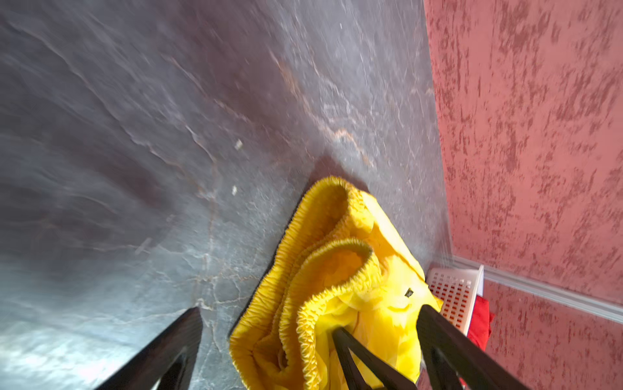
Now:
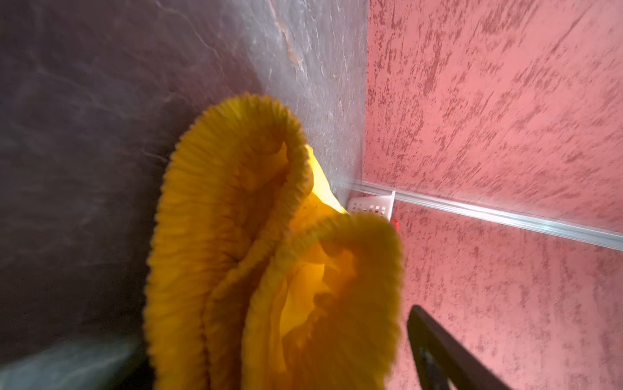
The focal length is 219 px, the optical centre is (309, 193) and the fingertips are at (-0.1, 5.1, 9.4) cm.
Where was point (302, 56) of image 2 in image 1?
[373, 158]
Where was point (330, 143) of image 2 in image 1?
[399, 211]
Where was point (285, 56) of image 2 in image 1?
[361, 161]
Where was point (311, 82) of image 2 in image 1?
[380, 171]
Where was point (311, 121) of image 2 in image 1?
[380, 195]
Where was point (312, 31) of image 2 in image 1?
[380, 144]
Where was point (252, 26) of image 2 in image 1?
[344, 153]
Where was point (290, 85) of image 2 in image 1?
[364, 175]
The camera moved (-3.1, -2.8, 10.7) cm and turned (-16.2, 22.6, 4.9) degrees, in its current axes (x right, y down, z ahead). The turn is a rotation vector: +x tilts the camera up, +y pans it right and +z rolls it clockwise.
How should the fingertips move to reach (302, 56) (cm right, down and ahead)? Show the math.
Same point in image 1: (373, 158)
Lens distortion: small, but non-square pixels can throw off triangulation
Depth by eye ≈ 16.4 cm
Right of the camera ≈ -0.5 cm
Down from the camera ≈ -9.6 cm
Offset = (right, down, depth) - fingertips = (-0.5, -9.6, 16.4) - (-0.1, 5.1, 9.4) = (-0.4, -14.7, 7.0) cm
If I closed now, would that point be between the fingertips? no
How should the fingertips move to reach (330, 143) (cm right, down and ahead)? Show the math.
Same point in image 1: (399, 211)
Lens distortion: small
Without the rotation = (399, 211) rotated by (16.2, -22.6, -4.9) degrees = (307, 145)
Parallax in x = 307 - 330 = -23 px
Pixels from centre = 307 - 309 = -2 px
Depth = (focal length × move right - pixels from centre × move ahead) / parallax = (219 × (-3.1) - (-2) × 10.7) / (-23) = (-678.9 - (-21.4)) / (-23) = -657.5 / (-23) = 28.6 cm
Right of the camera ≈ 2.7 cm
Down from the camera ≈ -6.2 cm
Offset = (right, down, depth) - fingertips = (2.7, -6.2, 28.6) - (-0.1, 5.1, 9.4) = (2.8, -11.3, 19.2) cm
If I closed now, would that point be between the fingertips? no
